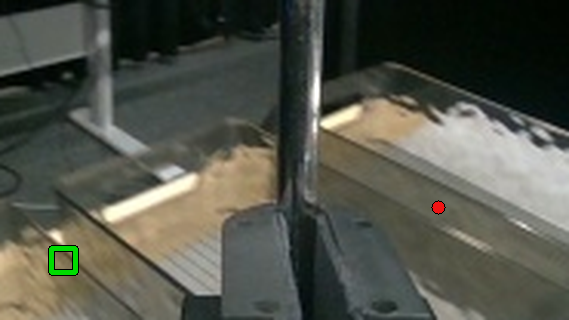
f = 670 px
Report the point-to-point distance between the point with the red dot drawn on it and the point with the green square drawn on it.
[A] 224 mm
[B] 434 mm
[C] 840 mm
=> A
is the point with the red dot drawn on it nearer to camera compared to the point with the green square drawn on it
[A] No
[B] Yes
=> A
